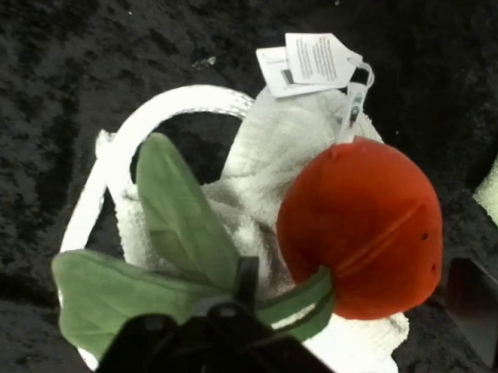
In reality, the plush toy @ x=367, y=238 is 0.079 meters wide.
